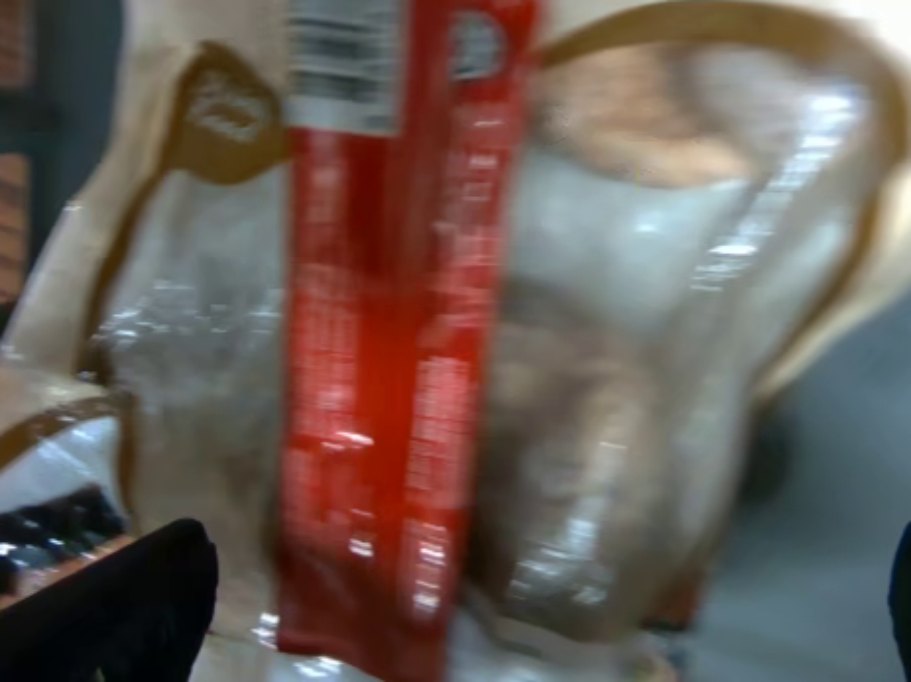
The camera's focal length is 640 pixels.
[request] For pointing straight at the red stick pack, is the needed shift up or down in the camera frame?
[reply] Up, toward the red stick pack.
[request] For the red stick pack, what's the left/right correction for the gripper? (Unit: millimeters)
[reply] About 15 millimeters to the left, I think.
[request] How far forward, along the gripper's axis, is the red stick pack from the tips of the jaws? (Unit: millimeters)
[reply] 11 millimeters ahead.
